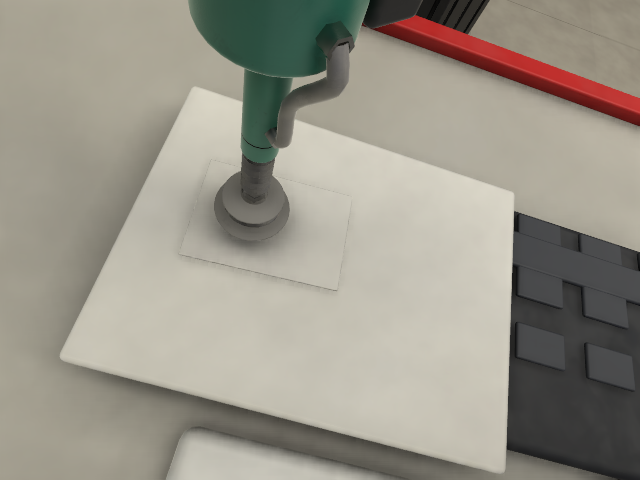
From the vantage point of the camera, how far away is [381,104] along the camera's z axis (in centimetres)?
37.1

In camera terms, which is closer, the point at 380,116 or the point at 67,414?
the point at 67,414

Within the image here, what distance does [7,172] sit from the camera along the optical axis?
27.4 cm

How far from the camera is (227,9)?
9.8cm

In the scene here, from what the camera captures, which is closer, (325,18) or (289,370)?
(325,18)

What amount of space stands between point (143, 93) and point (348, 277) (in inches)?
8.78

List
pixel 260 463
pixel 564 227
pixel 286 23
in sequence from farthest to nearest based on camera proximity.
pixel 564 227 → pixel 260 463 → pixel 286 23

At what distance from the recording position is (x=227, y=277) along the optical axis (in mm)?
242

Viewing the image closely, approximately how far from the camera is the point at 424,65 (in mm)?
403

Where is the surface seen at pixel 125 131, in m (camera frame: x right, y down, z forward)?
(-0.148, -0.083, 0.305)

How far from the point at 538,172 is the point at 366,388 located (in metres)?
0.28

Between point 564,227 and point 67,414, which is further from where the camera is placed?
point 564,227

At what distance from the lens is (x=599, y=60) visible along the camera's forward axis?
1794mm

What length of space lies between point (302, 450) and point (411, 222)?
165 millimetres

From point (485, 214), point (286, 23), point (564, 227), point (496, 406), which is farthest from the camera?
point (564, 227)

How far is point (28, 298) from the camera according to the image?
0.25m

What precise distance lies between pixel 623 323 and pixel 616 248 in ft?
0.21

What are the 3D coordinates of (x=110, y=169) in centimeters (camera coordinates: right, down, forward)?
(-15.2, -5.1, 29.1)

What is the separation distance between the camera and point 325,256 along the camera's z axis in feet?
0.85

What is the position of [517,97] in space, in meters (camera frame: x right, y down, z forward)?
(0.204, -0.147, 0.414)

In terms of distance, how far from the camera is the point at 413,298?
0.26 m

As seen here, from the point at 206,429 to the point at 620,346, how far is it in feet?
0.97

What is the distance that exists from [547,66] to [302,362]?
40.0 cm
